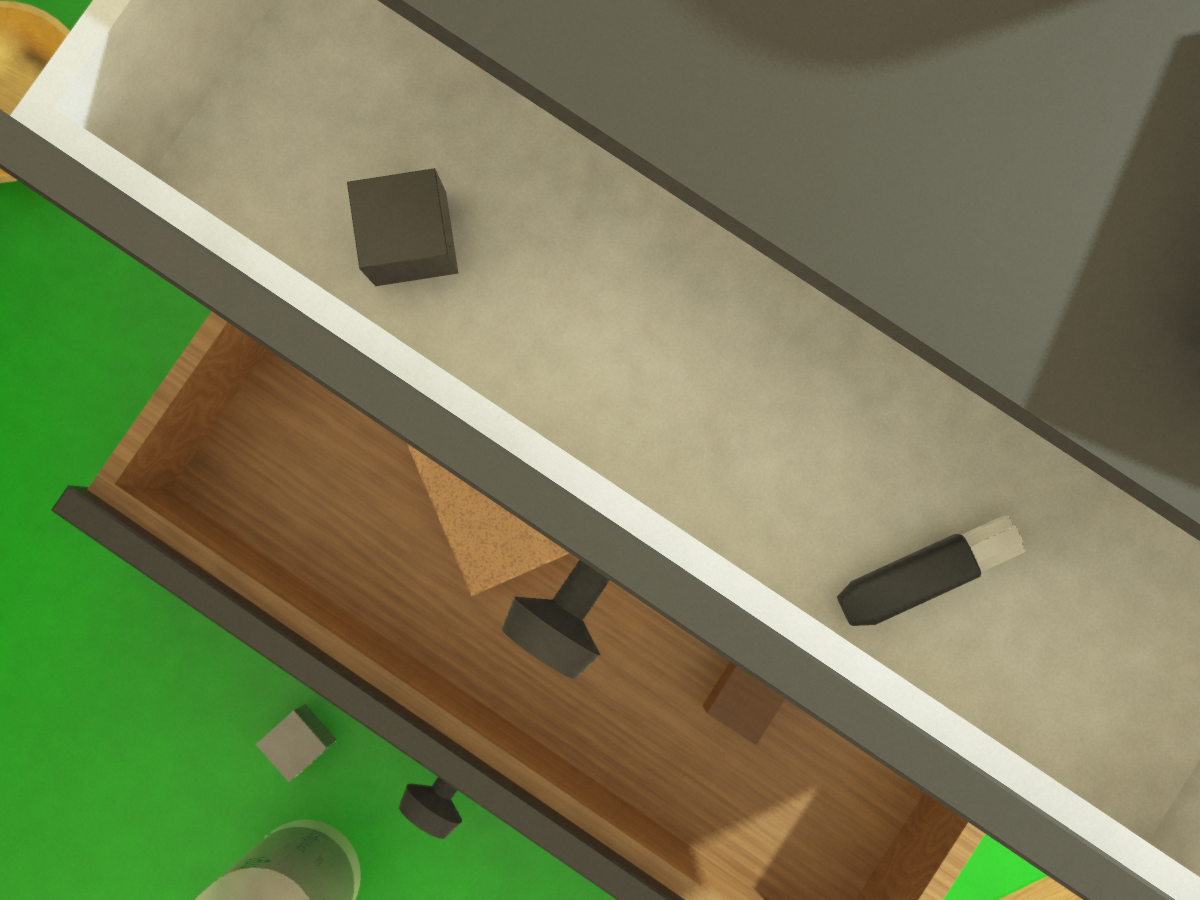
1. Can you estimate how far the block at pixel <296, 742> is from the plug at pixel <929, 572>?
(a) 12.5 inches (b) 7.2 inches (c) 21.8 inches
a
2. What's the distance between the surface at <721, 777> and the cube at pixel <743, 703>?
(a) 1.1 inches (b) 1.8 inches (c) 0.7 inches (d) 2.9 inches
b
3. The surface at <993, 244> vs the block at pixel <296, 742>, which is nearer the lens?
(a) the block at pixel <296, 742> (b) the surface at <993, 244>
b
